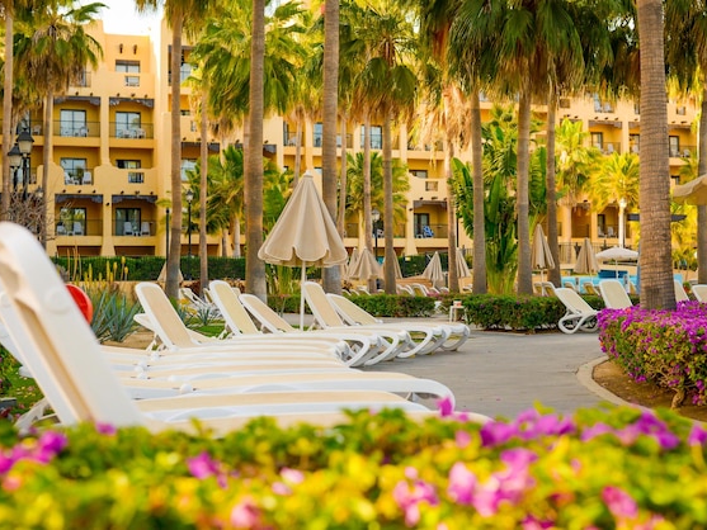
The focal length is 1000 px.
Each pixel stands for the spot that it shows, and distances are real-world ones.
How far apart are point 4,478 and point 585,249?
3598 cm

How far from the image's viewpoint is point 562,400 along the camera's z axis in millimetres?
9508

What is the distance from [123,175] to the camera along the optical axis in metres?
57.4

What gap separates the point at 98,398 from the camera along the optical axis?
3.03 m

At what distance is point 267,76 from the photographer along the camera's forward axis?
36227mm

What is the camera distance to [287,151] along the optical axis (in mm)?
62804

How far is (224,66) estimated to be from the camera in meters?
36.7

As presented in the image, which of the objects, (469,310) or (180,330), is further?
(469,310)

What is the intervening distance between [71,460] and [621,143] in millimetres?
67887

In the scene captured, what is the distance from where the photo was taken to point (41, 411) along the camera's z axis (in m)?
6.17

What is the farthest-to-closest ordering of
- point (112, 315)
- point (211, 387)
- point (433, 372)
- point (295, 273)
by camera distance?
point (295, 273) > point (112, 315) > point (433, 372) > point (211, 387)

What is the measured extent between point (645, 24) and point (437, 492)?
10.3m

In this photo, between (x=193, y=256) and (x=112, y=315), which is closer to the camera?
(x=112, y=315)

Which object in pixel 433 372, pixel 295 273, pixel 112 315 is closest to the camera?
pixel 433 372

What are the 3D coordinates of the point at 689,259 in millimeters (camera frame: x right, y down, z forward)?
(18409, -312, 54783)

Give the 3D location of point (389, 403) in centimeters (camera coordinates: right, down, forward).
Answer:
(17, 68, 493)

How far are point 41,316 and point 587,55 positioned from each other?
2238 centimetres

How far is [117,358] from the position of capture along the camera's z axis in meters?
7.52

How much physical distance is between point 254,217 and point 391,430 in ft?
61.9

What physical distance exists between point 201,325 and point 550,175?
10277 mm

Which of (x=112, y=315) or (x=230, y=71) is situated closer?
(x=112, y=315)

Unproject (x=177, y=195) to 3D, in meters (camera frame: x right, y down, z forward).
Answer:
(-4.87, -1.91, 27.79)

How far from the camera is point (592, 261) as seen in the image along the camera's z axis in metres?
36.8
